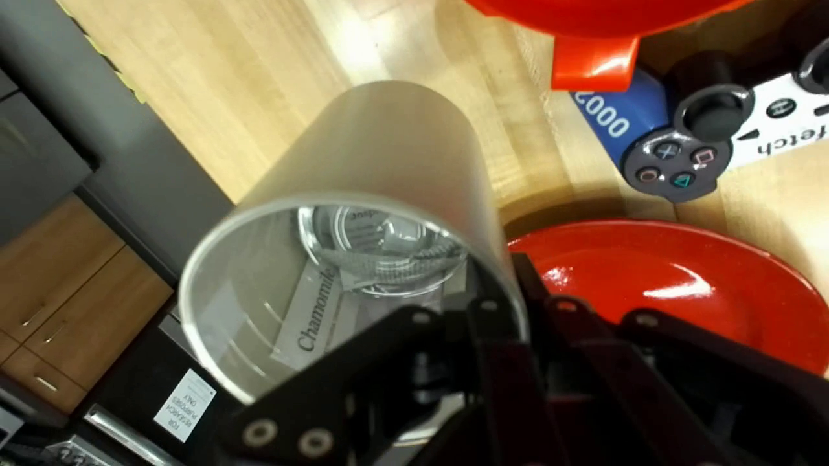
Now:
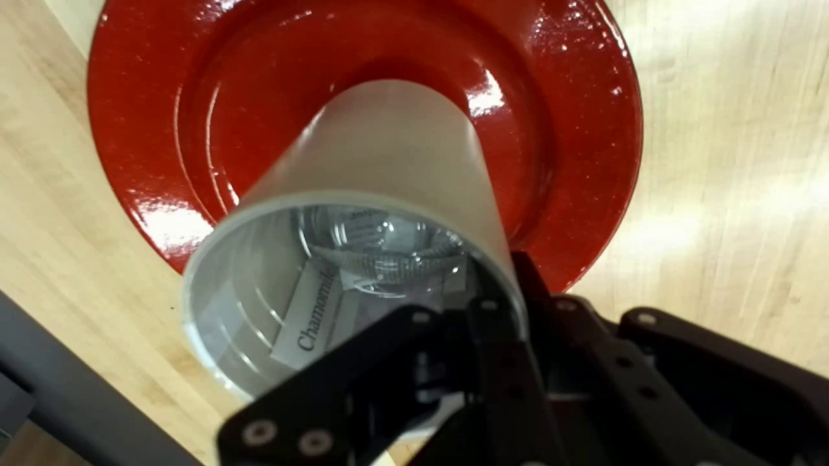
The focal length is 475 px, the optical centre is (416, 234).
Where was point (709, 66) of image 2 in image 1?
out of view
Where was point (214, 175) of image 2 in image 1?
hidden
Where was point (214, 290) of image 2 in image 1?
moved
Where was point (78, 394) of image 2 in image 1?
hidden
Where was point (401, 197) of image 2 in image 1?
moved
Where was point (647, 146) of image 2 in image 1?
out of view
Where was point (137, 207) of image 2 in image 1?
hidden
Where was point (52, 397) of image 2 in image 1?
hidden
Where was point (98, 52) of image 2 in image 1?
hidden
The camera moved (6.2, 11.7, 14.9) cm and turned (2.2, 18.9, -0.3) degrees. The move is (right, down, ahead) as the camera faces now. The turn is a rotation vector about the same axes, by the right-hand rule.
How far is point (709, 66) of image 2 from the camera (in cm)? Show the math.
Match in image 1: out of view, so can't triangulate
Depth by eye ≈ 21.2 cm
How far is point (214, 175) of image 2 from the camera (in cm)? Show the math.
Match in image 1: hidden, so can't triangulate
Depth by eye ≈ 24.9 cm
